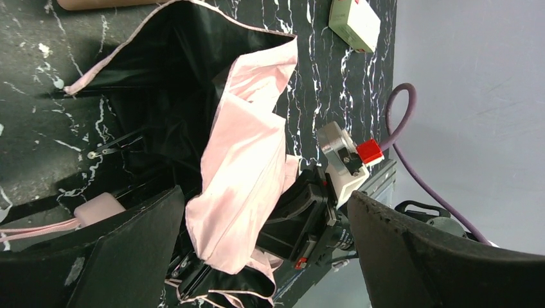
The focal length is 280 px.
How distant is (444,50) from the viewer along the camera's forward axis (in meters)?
0.597

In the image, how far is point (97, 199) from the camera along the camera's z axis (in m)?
0.192

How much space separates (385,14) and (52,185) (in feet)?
2.071

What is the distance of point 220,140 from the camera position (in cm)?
15.4

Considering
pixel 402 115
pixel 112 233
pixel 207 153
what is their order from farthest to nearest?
pixel 402 115 → pixel 207 153 → pixel 112 233

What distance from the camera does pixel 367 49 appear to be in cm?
47.7

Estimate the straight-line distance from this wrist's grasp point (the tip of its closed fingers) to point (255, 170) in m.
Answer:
0.051

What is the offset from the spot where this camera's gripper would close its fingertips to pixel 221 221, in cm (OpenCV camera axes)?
(-2.6, 2.2, 2.4)

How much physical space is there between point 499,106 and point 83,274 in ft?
2.407

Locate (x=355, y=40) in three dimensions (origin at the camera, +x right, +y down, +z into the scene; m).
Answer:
(0.143, -0.189, 0.448)

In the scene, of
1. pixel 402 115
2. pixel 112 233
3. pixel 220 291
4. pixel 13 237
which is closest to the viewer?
pixel 112 233

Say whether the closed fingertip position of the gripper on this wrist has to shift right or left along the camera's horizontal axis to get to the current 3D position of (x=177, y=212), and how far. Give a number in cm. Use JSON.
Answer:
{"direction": "left", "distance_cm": 4.0}

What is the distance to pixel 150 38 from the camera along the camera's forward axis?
19.4cm

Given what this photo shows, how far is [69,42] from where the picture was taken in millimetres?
193

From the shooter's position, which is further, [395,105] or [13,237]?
[395,105]

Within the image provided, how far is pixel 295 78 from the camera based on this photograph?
1.272 ft

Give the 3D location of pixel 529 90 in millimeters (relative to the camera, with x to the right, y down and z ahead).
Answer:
(502, -128, 527)

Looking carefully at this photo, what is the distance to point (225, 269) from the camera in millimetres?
185

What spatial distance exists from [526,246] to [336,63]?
1.976ft

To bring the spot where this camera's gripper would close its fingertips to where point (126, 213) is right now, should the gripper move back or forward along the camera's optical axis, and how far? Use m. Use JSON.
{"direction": "back", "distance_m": 0.050}

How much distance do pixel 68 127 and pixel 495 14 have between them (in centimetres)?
71.5

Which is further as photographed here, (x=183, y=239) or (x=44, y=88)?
(x=183, y=239)

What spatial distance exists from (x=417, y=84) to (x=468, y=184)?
0.872 feet

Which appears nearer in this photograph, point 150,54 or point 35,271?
point 35,271

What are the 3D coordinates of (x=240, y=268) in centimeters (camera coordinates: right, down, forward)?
(-2.0, 8.3, 20.7)

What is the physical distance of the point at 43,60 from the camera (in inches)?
7.26

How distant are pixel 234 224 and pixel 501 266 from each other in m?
0.155
